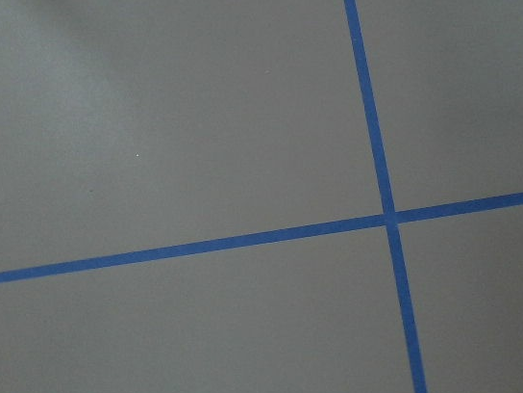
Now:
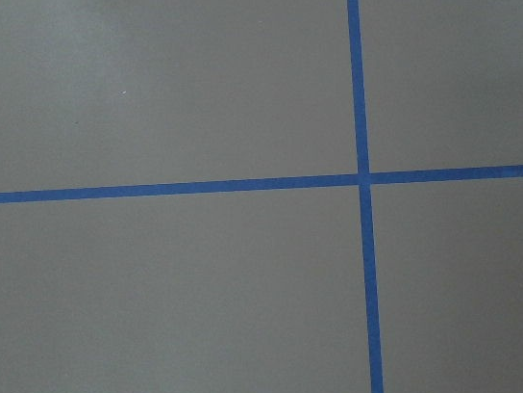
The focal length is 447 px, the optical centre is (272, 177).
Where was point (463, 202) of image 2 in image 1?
[497, 233]
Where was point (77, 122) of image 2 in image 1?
[92, 190]
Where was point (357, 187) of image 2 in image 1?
[384, 228]
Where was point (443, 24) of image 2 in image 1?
[450, 55]
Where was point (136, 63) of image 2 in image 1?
[146, 125]
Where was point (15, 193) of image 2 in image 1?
[34, 268]
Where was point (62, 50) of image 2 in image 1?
[72, 120]
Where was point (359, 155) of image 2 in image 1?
[382, 195]
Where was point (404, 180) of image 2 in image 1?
[432, 216]
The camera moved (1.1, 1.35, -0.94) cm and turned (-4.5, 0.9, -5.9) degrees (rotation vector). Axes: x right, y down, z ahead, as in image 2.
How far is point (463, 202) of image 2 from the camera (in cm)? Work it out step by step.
In image 1: (497, 233)
Lens distortion: small
With the camera's turn undone = (497, 233) rotated by (4.5, -0.9, 5.9) degrees = (481, 219)
Disparity in x = 481 - 463 = 18 px
Pixels from centre = 481 - 272 = 209 px
Depth = (focal length * move right - pixels from centre * move ahead) / disparity = (447 * 1.1 - 209 * (-0.94)) / 18 = (491.7 - (-196.46)) / 18 = 688.16 / 18 = 38.2 cm
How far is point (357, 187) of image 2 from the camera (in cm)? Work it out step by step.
In image 1: (384, 228)
Lens distortion: small
With the camera's turn undone = (384, 228) rotated by (4.5, -0.9, 5.9) degrees = (372, 203)
Disparity in y = 203 - 187 = 16 px
Pixels from centre = 203 - 177 = 26 px
Depth = (focal length * move down - pixels from centre * move ahead) / disparity = (447 * 1.35 - 26 * (-0.94)) / 16 = (603.45 - (-24.44)) / 16 = 627.89 / 16 = 39.2 cm
